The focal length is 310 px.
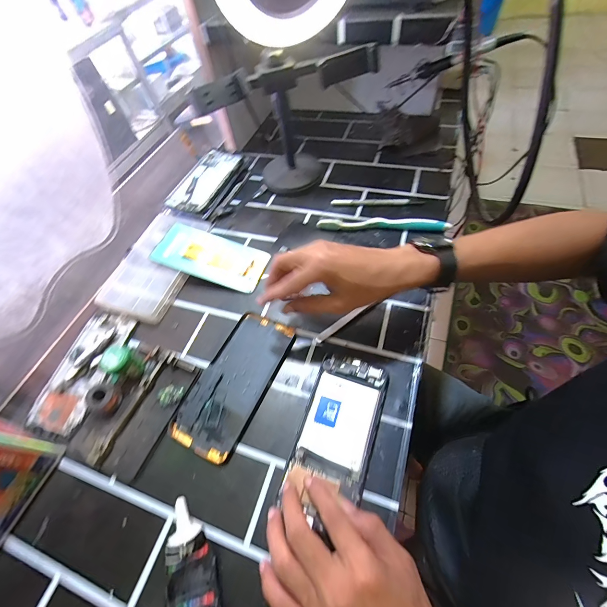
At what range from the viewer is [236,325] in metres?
0.391

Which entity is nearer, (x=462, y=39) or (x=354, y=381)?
(x=354, y=381)

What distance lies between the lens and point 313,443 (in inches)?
11.68

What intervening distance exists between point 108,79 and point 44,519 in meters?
1.861

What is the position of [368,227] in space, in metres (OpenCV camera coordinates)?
(0.095, -0.111, 0.449)

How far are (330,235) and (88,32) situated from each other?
1598mm

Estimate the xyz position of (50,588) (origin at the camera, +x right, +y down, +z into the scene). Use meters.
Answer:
(-0.222, 0.250, 0.268)

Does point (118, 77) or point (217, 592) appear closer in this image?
point (217, 592)

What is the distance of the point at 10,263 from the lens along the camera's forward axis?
331 mm

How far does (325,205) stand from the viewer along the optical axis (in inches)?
19.48

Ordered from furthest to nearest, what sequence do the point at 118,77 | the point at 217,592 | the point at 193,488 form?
1. the point at 118,77
2. the point at 193,488
3. the point at 217,592

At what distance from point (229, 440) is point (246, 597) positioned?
0.121 m

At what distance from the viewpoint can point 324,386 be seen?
1.070 ft

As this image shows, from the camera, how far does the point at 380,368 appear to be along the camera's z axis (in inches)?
13.09

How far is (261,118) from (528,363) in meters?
1.168

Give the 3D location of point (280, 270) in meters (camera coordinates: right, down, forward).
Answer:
(-0.024, -0.035, 0.317)

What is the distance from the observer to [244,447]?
309 mm

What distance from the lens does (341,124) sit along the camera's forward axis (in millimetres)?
637

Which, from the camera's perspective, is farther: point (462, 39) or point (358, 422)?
point (462, 39)

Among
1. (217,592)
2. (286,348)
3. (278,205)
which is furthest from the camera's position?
(278,205)

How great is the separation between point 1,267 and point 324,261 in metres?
0.343

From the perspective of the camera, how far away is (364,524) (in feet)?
0.795

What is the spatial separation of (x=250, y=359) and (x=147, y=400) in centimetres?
12.0
